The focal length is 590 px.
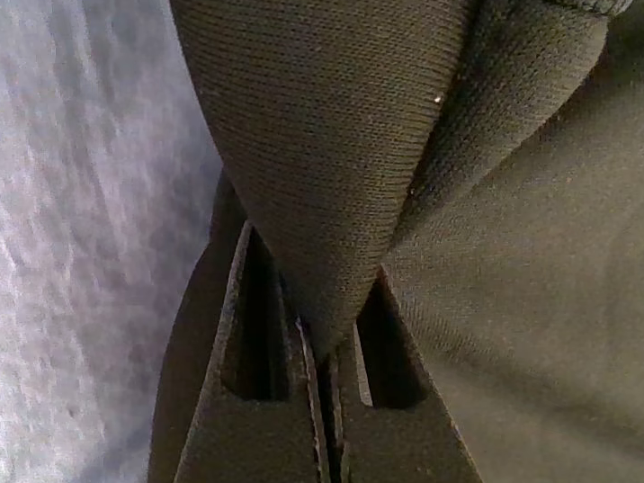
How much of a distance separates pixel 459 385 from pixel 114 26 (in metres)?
0.146

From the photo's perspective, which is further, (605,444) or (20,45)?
(605,444)

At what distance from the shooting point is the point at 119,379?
158 millimetres

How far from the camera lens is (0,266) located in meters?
0.136

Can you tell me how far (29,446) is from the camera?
151 millimetres

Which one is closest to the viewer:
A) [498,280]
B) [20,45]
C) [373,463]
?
[373,463]

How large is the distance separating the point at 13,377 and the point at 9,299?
22mm

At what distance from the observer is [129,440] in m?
0.166

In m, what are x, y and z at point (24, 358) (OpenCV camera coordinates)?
(-0.078, 0.031, 0.145)

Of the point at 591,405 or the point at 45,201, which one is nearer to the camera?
the point at 45,201

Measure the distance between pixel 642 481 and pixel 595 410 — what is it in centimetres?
5.5

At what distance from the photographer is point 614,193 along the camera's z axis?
0.191m

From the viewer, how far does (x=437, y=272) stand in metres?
0.172

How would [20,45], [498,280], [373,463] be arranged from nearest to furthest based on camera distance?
[373,463] → [20,45] → [498,280]

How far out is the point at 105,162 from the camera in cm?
14.2

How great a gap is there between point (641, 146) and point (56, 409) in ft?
0.610

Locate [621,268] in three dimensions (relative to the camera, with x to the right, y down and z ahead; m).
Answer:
(0.097, 0.009, 0.204)

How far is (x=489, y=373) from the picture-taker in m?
0.193

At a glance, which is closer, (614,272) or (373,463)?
(373,463)

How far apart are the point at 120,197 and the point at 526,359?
0.135 meters

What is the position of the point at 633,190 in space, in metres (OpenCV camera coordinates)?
(0.095, -0.016, 0.193)

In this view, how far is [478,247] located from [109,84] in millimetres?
111

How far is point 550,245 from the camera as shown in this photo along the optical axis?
18.7 centimetres
